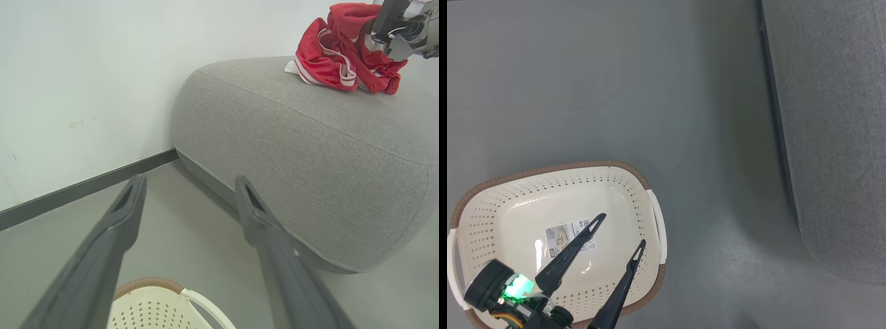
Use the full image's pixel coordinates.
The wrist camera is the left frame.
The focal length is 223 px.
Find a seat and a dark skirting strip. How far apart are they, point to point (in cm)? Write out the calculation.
Seat: at (306, 136), depth ≈ 38.2 cm
Dark skirting strip: at (31, 208), depth ≈ 51.9 cm
Offset in the image plane ≈ 59.6 cm
Depth offset = 51.9 − 38.2 = 13.7 cm
Straight-line distance = √(offset in the image plane² + depth offset²) = √(59.6² + 13.7²) = 61.2 cm
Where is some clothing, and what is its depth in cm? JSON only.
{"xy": [329, 60], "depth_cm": 42.1}
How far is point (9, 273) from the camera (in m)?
0.425
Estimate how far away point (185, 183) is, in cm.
70.4
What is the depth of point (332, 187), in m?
0.368
